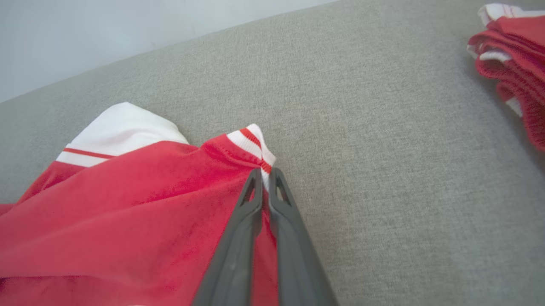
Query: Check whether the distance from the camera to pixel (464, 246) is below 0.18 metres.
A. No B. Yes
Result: B.
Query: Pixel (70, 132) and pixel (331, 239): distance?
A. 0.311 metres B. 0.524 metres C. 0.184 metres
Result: A.
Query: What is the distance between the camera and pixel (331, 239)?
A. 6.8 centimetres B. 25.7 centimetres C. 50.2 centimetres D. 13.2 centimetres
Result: D.
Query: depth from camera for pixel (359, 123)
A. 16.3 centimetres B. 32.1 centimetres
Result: A.
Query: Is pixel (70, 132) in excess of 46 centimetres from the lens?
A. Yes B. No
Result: B.
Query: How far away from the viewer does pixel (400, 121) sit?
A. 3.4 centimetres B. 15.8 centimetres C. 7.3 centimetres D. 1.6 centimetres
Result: B.
